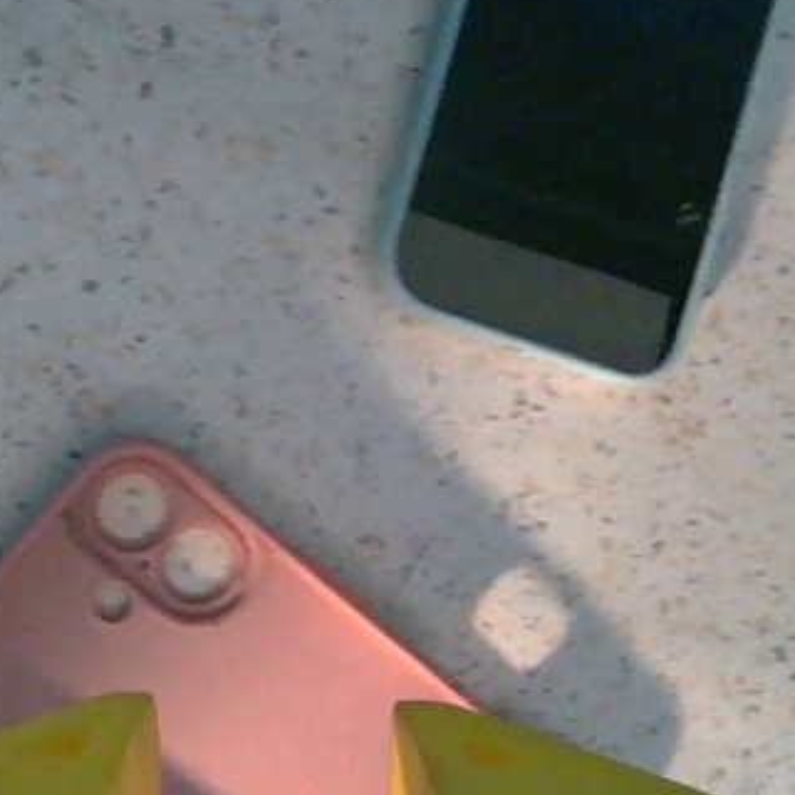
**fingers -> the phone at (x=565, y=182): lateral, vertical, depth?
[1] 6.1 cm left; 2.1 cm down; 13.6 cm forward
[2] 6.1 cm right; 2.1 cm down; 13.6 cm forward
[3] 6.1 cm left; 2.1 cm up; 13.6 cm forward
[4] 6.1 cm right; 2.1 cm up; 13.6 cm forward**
[4]

